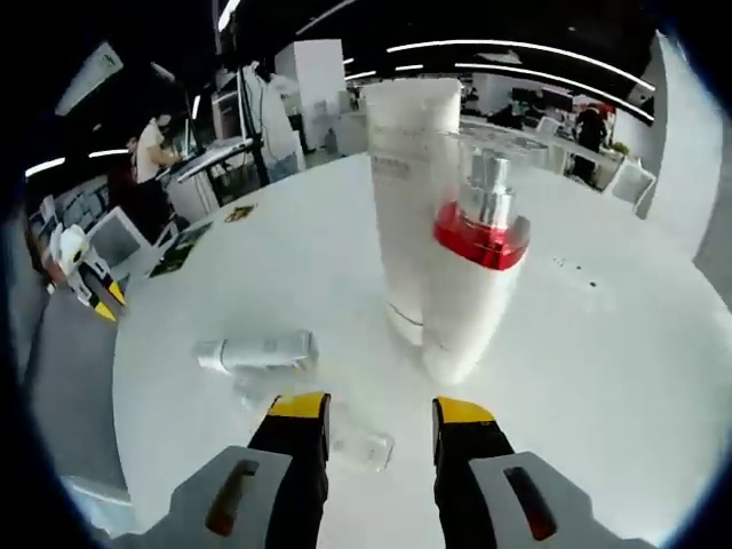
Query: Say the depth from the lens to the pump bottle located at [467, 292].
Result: 10 centimetres
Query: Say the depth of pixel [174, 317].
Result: 24 centimetres
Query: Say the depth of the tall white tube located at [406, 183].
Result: 11 centimetres
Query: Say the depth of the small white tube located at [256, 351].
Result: 17 centimetres
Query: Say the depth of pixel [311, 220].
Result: 38 centimetres
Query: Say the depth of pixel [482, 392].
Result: 16 centimetres
